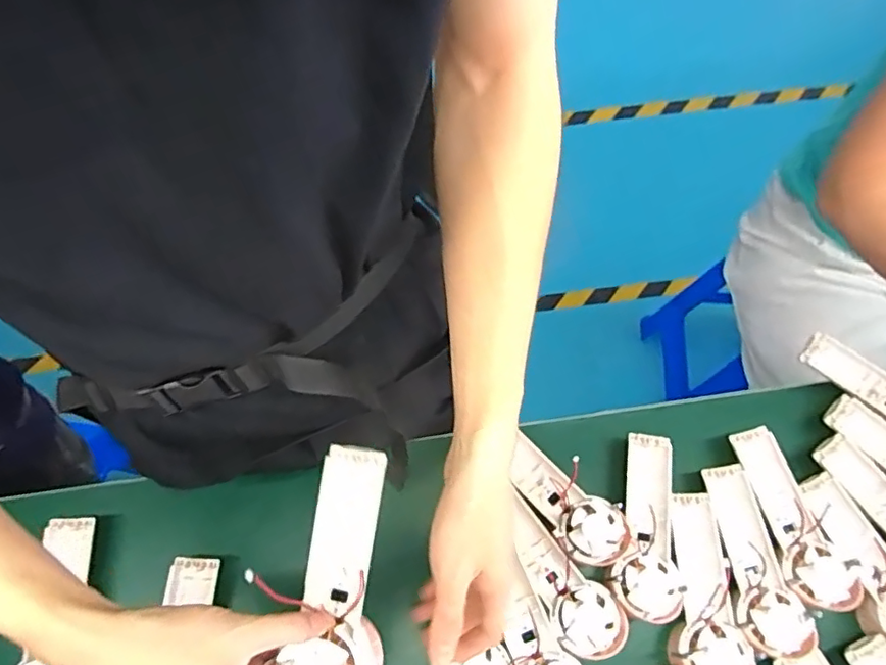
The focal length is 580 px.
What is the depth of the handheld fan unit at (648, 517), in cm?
54.3
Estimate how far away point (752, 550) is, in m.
0.523
